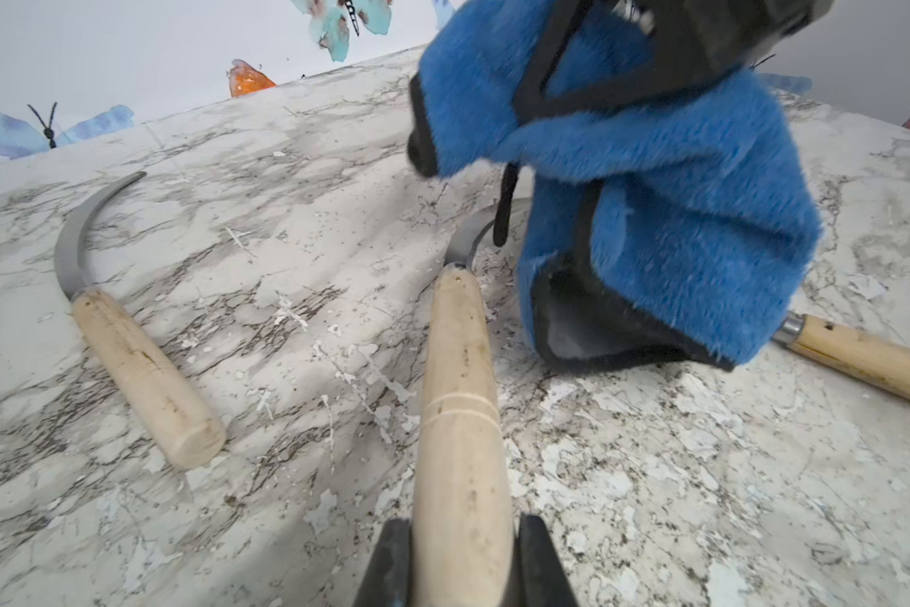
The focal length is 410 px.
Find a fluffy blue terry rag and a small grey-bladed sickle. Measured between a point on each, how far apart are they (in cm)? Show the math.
Fluffy blue terry rag: at (705, 222), depth ≈ 15.2 cm
Small grey-bladed sickle: at (67, 250), depth ≈ 27.3 cm
Offset in the image plane ≈ 35.3 cm
Depth offset = 27.3 − 15.2 = 12.1 cm
Total distance = √(offset in the image plane² + depth offset²) = √(35.3² + 12.1²) = 37.3 cm
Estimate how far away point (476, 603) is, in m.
0.070
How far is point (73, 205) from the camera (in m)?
0.312
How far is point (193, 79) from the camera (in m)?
0.446
